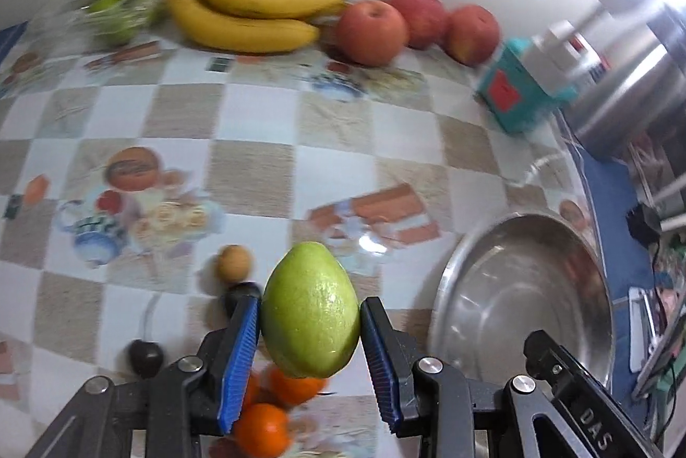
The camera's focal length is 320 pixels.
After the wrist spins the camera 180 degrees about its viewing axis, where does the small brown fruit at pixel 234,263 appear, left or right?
right

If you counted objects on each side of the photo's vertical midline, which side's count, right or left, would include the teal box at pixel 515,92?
right

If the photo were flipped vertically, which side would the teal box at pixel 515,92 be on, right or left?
right

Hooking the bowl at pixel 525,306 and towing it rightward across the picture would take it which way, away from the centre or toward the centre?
away from the centre

